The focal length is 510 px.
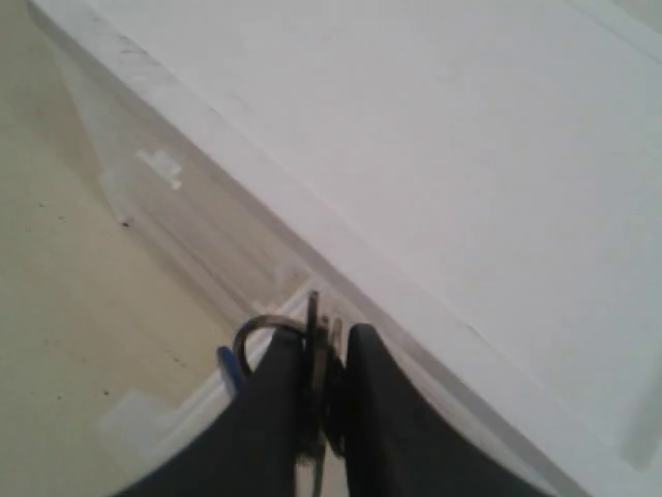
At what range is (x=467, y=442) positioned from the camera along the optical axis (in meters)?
0.071

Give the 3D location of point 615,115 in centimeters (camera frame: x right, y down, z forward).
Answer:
(15.0, -5.8, 27.0)

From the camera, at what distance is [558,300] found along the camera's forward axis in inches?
8.51

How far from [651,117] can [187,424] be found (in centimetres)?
35.7

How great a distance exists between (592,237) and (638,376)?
0.062 metres

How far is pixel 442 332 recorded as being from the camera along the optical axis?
197 millimetres

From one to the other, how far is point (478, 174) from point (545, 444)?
118mm

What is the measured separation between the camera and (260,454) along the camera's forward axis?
68 millimetres

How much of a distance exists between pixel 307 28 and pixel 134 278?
0.842ft

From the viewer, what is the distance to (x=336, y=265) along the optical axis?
0.203 metres

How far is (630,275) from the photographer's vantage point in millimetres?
227

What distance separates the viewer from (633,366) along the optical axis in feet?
0.679

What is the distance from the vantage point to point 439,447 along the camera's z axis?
7.1 centimetres

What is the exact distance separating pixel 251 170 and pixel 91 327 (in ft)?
0.839

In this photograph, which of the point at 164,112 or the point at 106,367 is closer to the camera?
the point at 164,112

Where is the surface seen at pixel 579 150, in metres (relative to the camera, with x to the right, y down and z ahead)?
(0.125, -0.038, 0.257)

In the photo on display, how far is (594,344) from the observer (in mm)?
209

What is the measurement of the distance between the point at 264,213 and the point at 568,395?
5.49 inches

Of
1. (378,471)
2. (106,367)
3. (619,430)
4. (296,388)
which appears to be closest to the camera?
(378,471)

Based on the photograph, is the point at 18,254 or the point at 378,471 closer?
the point at 378,471

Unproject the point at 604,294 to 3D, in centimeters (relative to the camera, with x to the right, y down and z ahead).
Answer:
(11.8, 2.9, 22.1)

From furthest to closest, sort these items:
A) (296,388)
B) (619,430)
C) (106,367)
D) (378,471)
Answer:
(106,367) → (619,430) → (296,388) → (378,471)

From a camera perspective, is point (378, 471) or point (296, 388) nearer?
point (378, 471)
